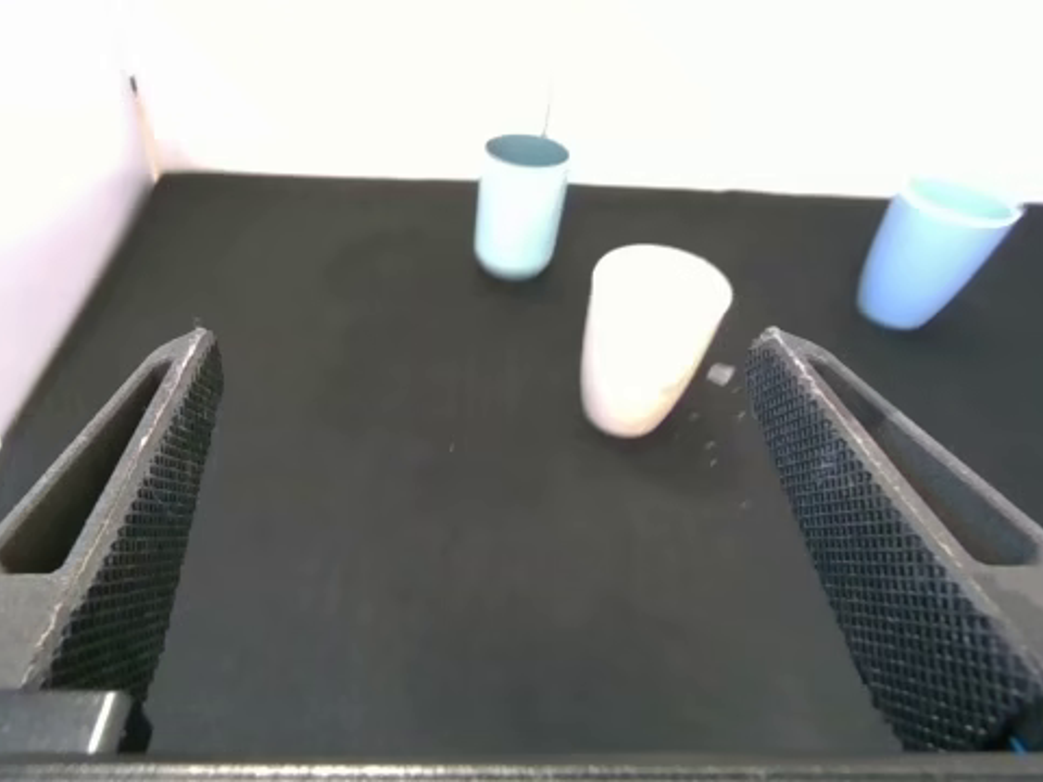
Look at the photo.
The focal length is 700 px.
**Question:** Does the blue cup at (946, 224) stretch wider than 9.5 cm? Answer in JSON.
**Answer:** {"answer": false}

